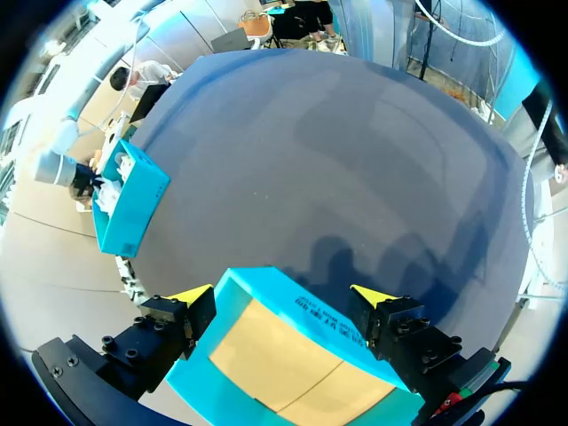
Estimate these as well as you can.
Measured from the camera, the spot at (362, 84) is 371 mm away.
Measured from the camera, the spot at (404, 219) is 284 mm away.
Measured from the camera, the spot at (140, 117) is 1020 mm away.
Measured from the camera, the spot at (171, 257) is 424 mm away.
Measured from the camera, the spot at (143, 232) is 481 mm away.
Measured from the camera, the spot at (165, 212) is 468 mm away.
